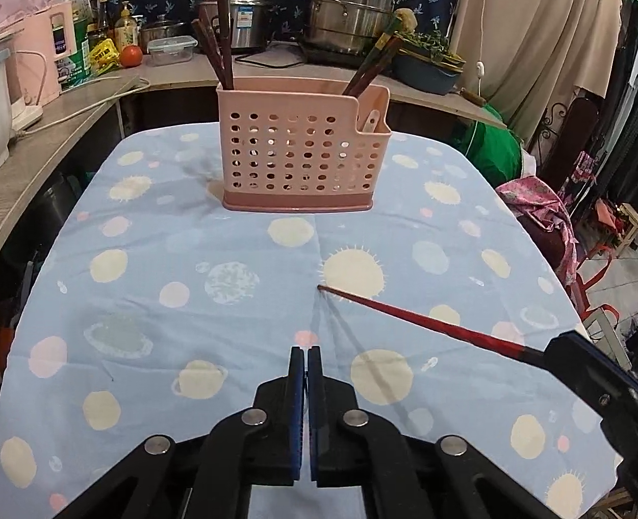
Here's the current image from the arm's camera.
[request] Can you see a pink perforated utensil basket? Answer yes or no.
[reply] Yes
